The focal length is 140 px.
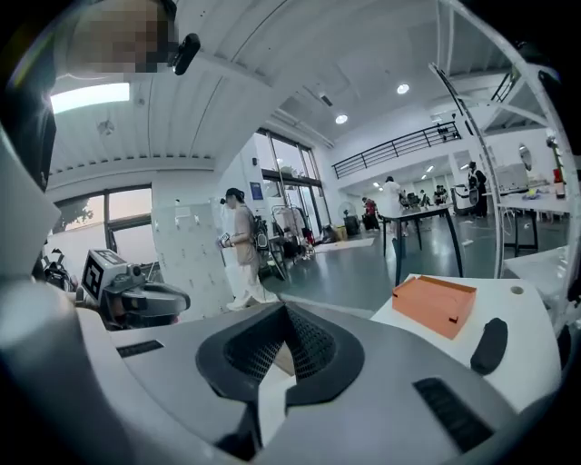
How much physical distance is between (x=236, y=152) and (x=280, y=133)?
3.162 metres

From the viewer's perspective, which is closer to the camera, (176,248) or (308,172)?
(176,248)

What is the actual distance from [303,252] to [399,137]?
5.955 meters

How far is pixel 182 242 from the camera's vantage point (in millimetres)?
1672

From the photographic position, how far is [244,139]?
189.0cm

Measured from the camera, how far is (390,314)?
0.373 m

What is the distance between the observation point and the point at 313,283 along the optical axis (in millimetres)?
1933

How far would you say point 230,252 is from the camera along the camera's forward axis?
84.94 inches

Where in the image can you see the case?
[489, 344]

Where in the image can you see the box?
[436,303]

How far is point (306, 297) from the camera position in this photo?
159.9 centimetres

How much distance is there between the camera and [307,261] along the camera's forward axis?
3273 mm

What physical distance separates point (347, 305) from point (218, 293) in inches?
72.73

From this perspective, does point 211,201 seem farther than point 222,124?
Yes

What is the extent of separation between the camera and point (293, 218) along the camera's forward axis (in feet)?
11.506

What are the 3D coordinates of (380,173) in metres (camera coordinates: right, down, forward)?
(3.794, -2.454, 4.726)

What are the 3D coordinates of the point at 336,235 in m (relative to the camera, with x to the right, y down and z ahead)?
(1.675, 0.108, 4.627)

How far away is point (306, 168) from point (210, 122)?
4285 millimetres
